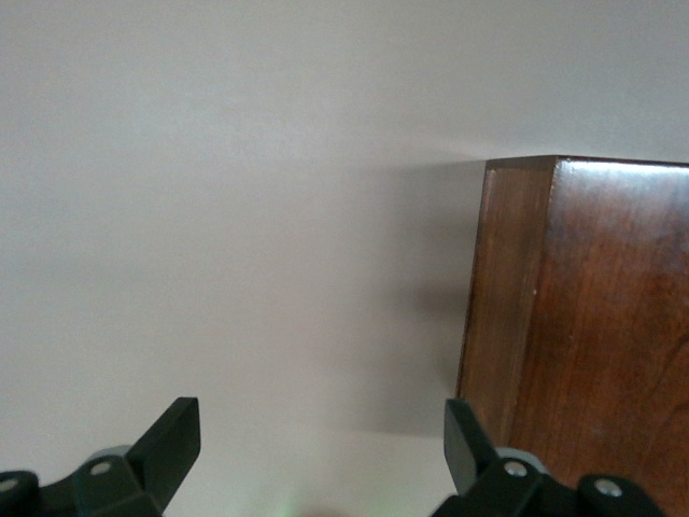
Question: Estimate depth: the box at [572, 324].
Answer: 35.8 cm

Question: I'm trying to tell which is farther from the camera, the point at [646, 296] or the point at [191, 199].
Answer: the point at [191, 199]

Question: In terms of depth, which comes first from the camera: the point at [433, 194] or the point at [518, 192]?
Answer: the point at [518, 192]

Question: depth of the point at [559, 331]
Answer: 36.0 cm

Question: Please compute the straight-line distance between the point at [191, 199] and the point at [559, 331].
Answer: 47.2 cm

